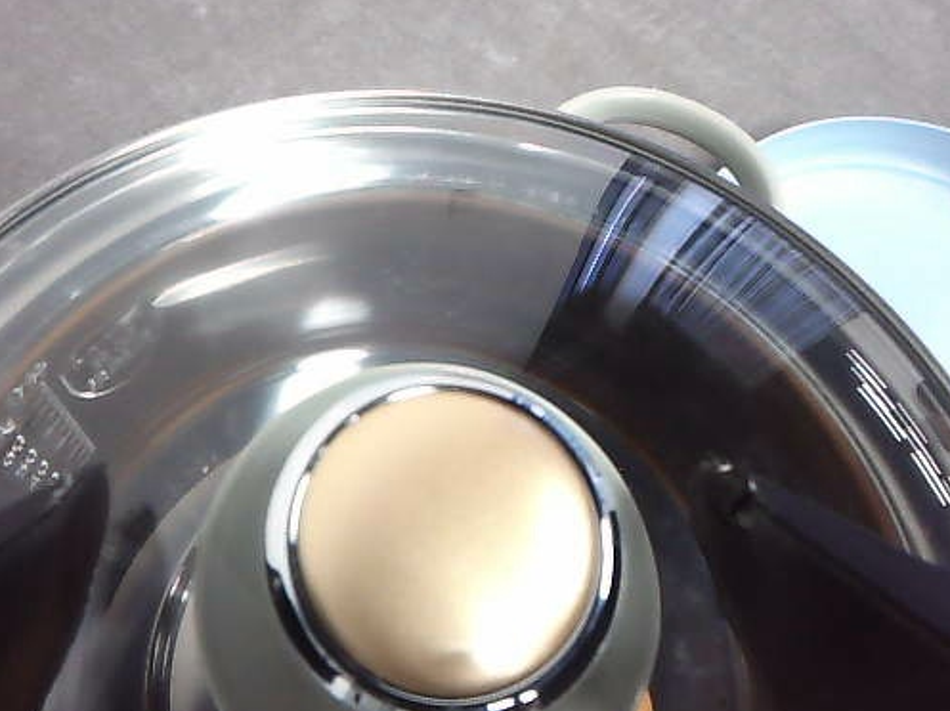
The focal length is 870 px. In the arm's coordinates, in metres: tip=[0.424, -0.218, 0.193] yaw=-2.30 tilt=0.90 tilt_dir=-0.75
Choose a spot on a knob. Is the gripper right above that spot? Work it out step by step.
Knob: at (448, 553)
Going straight down, the gripper lands at: (403, 488)
Offset right in the image ≈ 0.006 m
Offset up in the image ≈ -0.014 m
Image right, in the arm's axes = (cos(yaw), sin(yaw)) = (cos(-2.30), sin(-2.30)) = (-0.666, -0.746)
Image up, in the arm's axes = (-sin(yaw), cos(yaw)) = (0.746, -0.666)
Move = offset right × image right + offset up × image up = 0.006 × (-0.666, -0.746) + (-0.014) × (0.746, -0.666) = (-0.014, 0.005) m
Target = tip + move = (0.424, -0.218) + (-0.014, 0.005) = (0.410, -0.213) m
Distance to move = √((-0.014)² + 0.005²) = 0.015 m
Lined up (within 0.02 m)? 0.015 < 0.02, so yes
